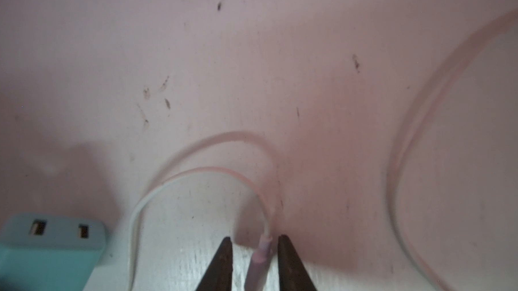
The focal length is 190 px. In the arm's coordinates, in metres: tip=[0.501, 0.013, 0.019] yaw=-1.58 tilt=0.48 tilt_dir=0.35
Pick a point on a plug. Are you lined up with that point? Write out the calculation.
Plug: at (260, 265)
Spot straight below the gripper: (259, 244)
Gap right in the image ≈ 0.001 m
Gap up in the image ≈ -0.008 m
Image right, in the arm's axes = (cos(yaw), sin(yaw)) = (cos(-1.58), sin(-1.58)) = (-0.009, -1.000)
Image up, in the arm's axes = (-sin(yaw), cos(yaw)) = (1.000, -0.009)
Move = gap right · image right + gap up · image up = 0.001 · (-0.009, -1.000) + (-0.008) · (1.000, -0.009) = (-0.008, -0.001) m
New position = tip + move = (0.501, 0.013) + (-0.008, -0.001) = (0.493, 0.012) m
Length of the move = √((-0.008)² + (-0.001)²) = 0.008 m
Lined up (within 0.02 m)? 0.008 < 0.02, so yes
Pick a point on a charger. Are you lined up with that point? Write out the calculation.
Charger: at (45, 248)
Spot straight below the gripper: (259, 244)
Gap right in the image ≈ -0.101 m
Gap up in the image ≈ 0.000 m
Image right, in the arm's axes = (cos(yaw), sin(yaw)) = (cos(-1.58), sin(-1.58)) = (-0.009, -1.000)
Image up, in the arm's axes = (-sin(yaw), cos(yaw)) = (1.000, -0.009)
Move = gap right · image right + gap up · image up = -0.101 · (-0.009, -1.000) + 0.000 · (1.000, -0.009) = (0.001, 0.101) m
New position = tip + move = (0.501, 0.013) + (0.001, 0.101) = (0.502, 0.114) m
Length of the move = √(0.001² + 0.101²) = 0.101 m
Lined up (within 0.02 m)? 0.101 ≥ 0.02, so no
